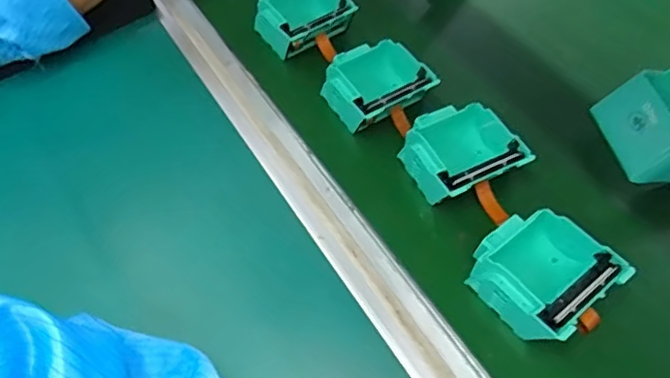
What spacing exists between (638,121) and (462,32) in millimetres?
199

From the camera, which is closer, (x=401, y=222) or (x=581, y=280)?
(x=581, y=280)

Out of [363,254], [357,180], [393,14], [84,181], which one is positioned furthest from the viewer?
[393,14]

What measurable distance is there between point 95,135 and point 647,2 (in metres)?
0.56

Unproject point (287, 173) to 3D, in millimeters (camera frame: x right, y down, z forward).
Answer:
(-38, -13, 456)

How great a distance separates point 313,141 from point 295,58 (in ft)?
0.32

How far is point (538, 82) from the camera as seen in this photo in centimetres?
53.5

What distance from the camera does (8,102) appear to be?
0.53 metres

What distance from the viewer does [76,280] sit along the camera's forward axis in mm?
510

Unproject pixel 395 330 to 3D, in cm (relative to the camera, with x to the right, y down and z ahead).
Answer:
(4.0, 9.3, 38.0)

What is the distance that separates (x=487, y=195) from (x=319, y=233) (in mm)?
128

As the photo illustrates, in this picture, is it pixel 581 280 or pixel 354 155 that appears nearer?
pixel 581 280

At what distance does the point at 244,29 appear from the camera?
579 millimetres

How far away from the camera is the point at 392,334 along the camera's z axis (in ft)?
1.25

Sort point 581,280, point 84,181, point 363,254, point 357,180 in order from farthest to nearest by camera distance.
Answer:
point 84,181
point 357,180
point 363,254
point 581,280

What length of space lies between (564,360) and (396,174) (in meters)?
0.18

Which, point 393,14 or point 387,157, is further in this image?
point 393,14

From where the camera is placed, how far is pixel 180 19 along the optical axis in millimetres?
568

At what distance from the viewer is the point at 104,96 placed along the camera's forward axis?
0.52 metres

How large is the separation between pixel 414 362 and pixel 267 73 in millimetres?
300

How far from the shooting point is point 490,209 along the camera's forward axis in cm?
42.7

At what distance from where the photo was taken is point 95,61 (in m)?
0.54

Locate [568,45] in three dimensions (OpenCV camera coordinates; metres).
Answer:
(0.229, -0.141, 0.567)
